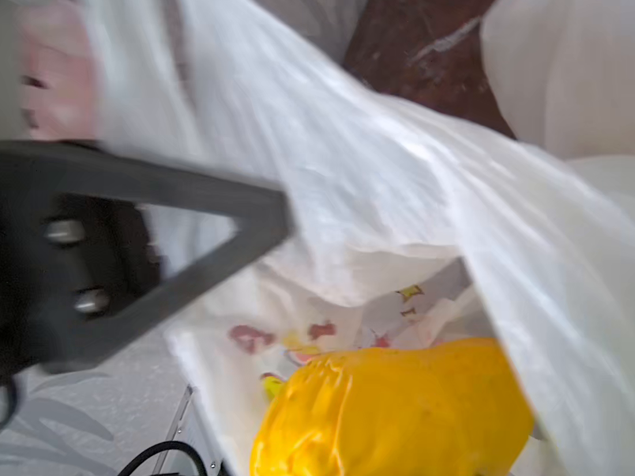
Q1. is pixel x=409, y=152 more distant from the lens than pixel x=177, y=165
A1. nope

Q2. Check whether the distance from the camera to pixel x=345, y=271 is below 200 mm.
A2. yep

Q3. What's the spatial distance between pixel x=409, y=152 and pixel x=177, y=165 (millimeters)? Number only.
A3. 74

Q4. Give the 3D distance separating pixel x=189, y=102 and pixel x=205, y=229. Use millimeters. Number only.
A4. 37

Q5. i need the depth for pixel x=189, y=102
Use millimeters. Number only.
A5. 125

